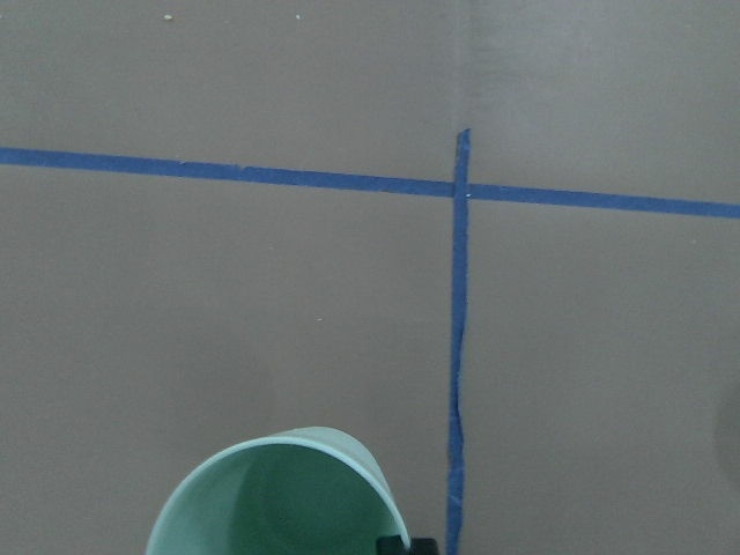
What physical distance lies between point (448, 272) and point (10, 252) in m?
0.247

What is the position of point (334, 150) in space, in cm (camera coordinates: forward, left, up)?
(32.6, 2.1, 7.8)

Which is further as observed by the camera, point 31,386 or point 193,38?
point 193,38

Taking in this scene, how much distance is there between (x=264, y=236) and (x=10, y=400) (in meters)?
0.160

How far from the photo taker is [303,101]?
32.8 cm

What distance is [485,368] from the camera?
12.50 inches

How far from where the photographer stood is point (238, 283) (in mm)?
308

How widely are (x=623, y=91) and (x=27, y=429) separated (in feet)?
1.353

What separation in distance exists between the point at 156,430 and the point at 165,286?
0.259ft

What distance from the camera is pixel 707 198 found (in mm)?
353

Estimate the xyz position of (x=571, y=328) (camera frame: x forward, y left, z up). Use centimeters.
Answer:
(32.8, -12.3, -3.0)

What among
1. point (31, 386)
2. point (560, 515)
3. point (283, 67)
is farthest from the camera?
point (283, 67)

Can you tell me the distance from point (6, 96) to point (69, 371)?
0.163 m

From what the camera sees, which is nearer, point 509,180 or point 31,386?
point 31,386

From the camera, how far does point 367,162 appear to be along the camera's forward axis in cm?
32.8

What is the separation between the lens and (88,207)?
0.304 meters

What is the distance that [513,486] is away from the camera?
0.309 m

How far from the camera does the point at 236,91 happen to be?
12.76 inches

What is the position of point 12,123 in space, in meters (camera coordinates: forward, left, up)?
(0.305, 0.205, 0.090)

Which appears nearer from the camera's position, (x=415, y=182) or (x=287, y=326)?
(x=287, y=326)

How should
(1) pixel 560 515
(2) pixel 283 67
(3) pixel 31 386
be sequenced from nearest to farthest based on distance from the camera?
(3) pixel 31 386
(1) pixel 560 515
(2) pixel 283 67

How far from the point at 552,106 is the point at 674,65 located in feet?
0.319

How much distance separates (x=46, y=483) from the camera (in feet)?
0.918
